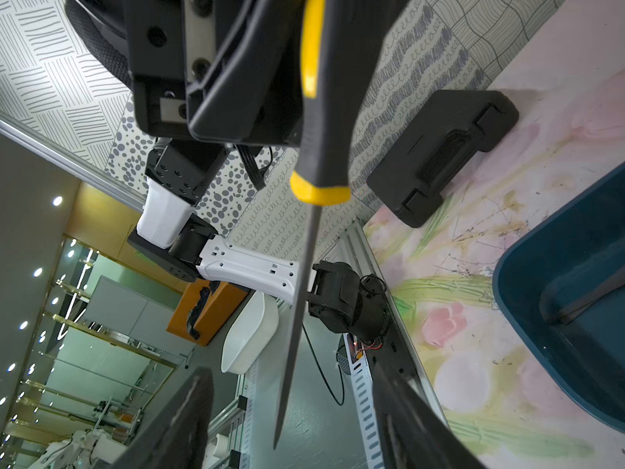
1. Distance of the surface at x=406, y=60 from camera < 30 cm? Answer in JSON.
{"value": false}
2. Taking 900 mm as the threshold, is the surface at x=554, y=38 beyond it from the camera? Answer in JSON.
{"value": false}
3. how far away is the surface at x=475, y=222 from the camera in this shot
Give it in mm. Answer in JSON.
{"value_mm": 425}
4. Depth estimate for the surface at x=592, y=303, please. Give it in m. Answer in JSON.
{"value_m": 0.275}
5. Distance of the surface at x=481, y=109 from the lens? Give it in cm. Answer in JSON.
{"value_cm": 43.6}
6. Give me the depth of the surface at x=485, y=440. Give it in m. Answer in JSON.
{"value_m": 0.292}
